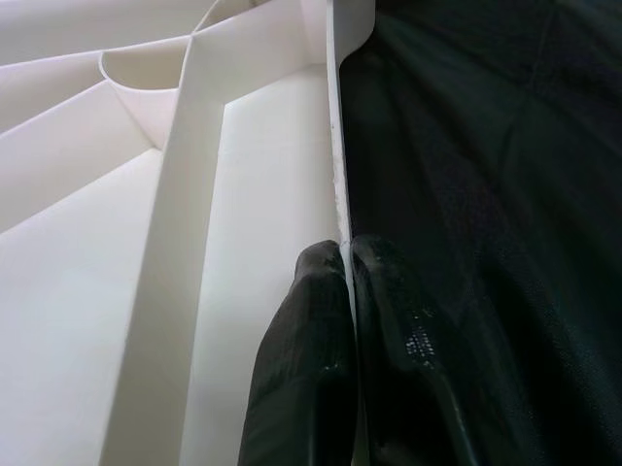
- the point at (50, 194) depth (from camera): 0.212 metres
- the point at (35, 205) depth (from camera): 0.211 metres
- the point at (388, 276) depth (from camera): 0.072 metres
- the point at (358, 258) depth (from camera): 0.083 metres
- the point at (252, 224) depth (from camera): 0.171 metres
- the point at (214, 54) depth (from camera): 0.206 metres
